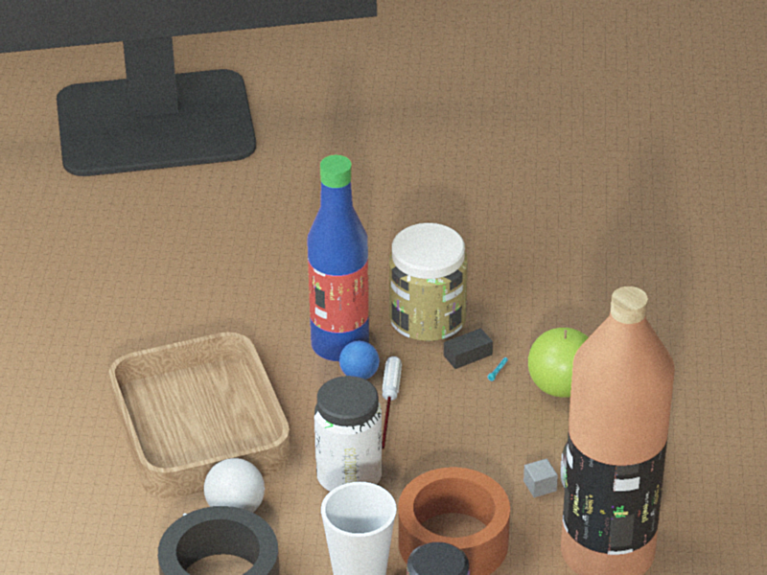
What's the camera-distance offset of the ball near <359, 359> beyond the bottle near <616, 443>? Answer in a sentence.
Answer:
In this image, the ball near <359, 359> is behind the bottle near <616, 443> by roughly 0.30 meters.
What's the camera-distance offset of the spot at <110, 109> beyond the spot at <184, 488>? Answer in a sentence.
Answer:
In this image, the spot at <110, 109> is behind the spot at <184, 488> by roughly 0.46 meters.
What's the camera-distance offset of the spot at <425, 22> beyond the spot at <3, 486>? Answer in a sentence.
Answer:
In this image, the spot at <425, 22> is behind the spot at <3, 486> by roughly 0.59 meters.
